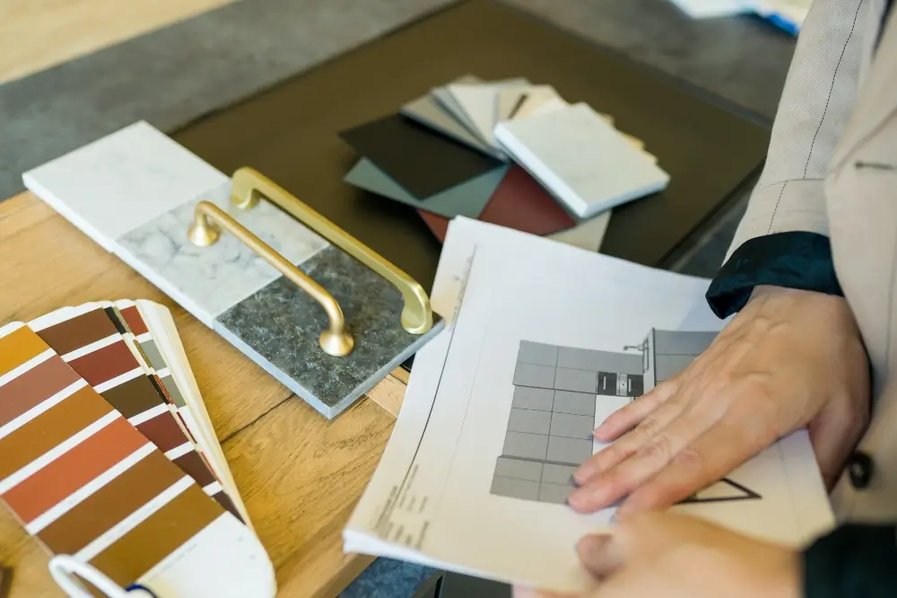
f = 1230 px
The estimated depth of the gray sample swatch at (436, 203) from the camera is 101.9cm.
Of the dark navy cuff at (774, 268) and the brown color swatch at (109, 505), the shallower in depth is the brown color swatch.
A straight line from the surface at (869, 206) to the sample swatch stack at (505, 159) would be 38.2cm long.
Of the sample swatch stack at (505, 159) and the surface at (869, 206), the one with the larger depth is the sample swatch stack at (505, 159).
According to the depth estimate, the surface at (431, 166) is 106.6cm from the camera.
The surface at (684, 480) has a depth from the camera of 73.2cm.
